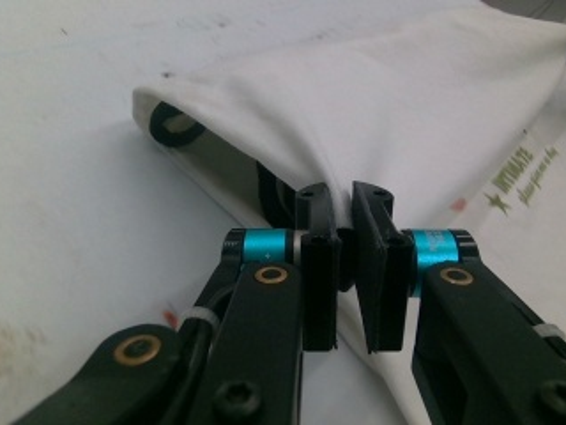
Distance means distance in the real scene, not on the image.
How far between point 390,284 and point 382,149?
9.7cm

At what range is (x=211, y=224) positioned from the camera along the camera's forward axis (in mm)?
156

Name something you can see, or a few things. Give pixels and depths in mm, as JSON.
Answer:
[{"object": "black strap", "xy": [175, 140], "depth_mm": 172}]

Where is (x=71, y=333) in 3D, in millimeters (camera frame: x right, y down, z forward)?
(-63, 36, 118)

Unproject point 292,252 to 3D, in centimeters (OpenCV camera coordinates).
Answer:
(0.2, 0.9, 8.7)

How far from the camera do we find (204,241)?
0.150 m

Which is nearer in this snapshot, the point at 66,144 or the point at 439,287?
the point at 439,287

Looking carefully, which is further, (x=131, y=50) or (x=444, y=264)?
(x=131, y=50)

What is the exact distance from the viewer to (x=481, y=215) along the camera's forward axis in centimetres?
20.8

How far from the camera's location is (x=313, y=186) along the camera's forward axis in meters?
0.112

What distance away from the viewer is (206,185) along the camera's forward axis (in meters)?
0.166

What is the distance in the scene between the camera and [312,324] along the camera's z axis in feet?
0.282

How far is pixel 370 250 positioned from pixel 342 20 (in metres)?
0.296

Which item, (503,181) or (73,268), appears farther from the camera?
(503,181)

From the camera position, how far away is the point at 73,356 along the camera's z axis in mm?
114

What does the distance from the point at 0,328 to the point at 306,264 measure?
0.094 metres

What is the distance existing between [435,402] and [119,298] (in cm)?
10.1

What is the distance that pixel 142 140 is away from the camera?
0.174m
